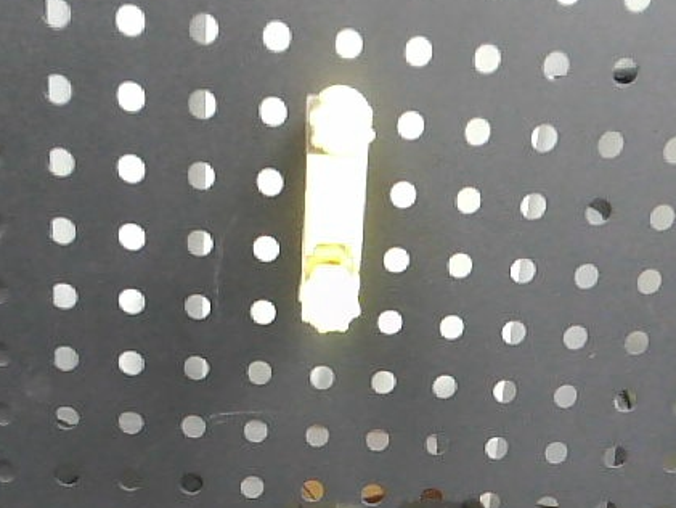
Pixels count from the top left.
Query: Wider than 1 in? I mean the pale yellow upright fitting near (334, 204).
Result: no
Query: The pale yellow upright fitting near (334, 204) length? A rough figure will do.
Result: roughly 2 in
